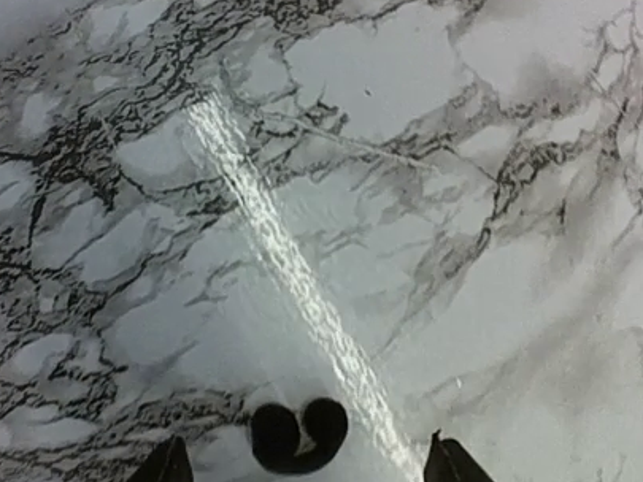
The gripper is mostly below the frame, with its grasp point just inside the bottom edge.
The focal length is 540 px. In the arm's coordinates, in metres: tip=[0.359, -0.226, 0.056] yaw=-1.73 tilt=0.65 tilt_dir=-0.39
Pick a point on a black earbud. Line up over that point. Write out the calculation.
Black earbud: at (273, 424)
Going straight down, the gripper lands at: (281, 418)
Error right in the image ≈ -0.003 m
Error up in the image ≈ -0.001 m
Image right, in the arm's axes = (cos(yaw), sin(yaw)) = (cos(-1.73), sin(-1.73)) = (-0.159, -0.987)
Image up, in the arm's axes = (-sin(yaw), cos(yaw)) = (0.987, -0.159)
Move = error right × image right + error up × image up = -0.003 × (-0.159, -0.987) + (-0.001) × (0.987, -0.159) = (-0.001, 0.003) m
Target = tip + move = (0.359, -0.226) + (-0.001, 0.003) = (0.358, -0.223) m
Distance to move = √((-0.001)² + 0.003²) = 0.003 m
Lined up before the move (within 0.02 m)? 0.003 < 0.02, so yes
